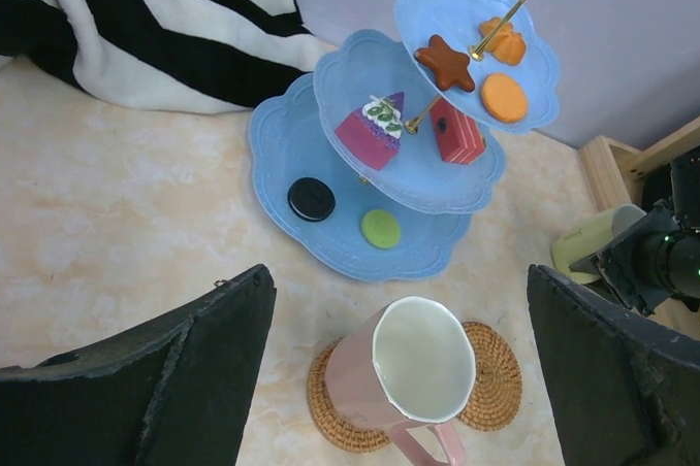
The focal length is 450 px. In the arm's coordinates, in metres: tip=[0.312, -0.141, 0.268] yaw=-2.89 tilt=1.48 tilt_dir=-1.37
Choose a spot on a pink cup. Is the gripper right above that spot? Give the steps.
Pink cup: at (400, 370)
Spot straight below the gripper: (235, 409)
Gap right in the image ≈ 0.114 m
Gap up in the image ≈ 0.033 m
Image right, in the arm's axes = (cos(yaw), sin(yaw)) = (cos(-2.89), sin(-2.89)) = (-0.969, -0.249)
Image up, in the arm's axes = (-sin(yaw), cos(yaw)) = (0.249, -0.969)
Move = gap right × image right + gap up × image up = 0.114 × (-0.969, -0.249) + 0.033 × (0.249, -0.969) = (-0.102, -0.060) m
New position = tip + move = (0.312, -0.141) + (-0.102, -0.060) = (0.210, -0.201) m
Length of the move = √((-0.102)² + (-0.060)²) = 0.118 m
Lined up (within 0.02 m)? 0.118 ≥ 0.02, so no
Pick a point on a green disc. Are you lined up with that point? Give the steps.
Green disc: at (381, 231)
Spot straight below the gripper: (235, 409)
Gap right in the image ≈ 0.109 m
Gap up in the image ≈ 0.184 m
Image right, in the arm's axes = (cos(yaw), sin(yaw)) = (cos(-2.89), sin(-2.89)) = (-0.969, -0.249)
Image up, in the arm's axes = (-sin(yaw), cos(yaw)) = (0.249, -0.969)
Move = gap right × image right + gap up × image up = 0.109 × (-0.969, -0.249) + 0.184 × (0.249, -0.969) = (-0.060, -0.205) m
New position = tip + move = (0.312, -0.141) + (-0.060, -0.205) = (0.252, -0.346) m
Length of the move = √((-0.060)² + (-0.205)²) = 0.214 m
Lined up (within 0.02 m)? 0.214 ≥ 0.02, so no
